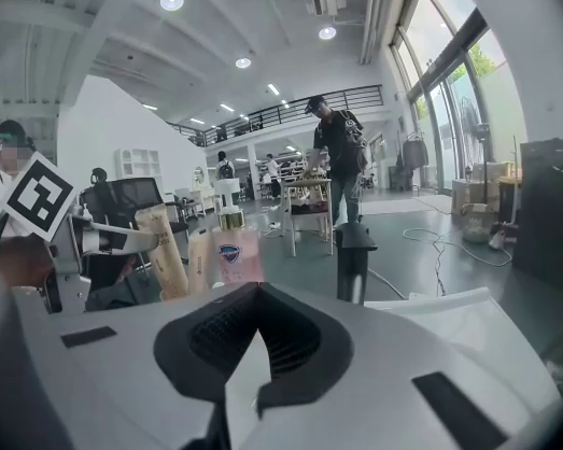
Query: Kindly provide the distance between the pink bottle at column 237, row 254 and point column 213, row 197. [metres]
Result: about 5.07 m
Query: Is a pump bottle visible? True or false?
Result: true
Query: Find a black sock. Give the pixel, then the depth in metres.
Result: can't see any black sock
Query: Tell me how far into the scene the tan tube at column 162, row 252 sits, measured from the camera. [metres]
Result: about 0.21 m
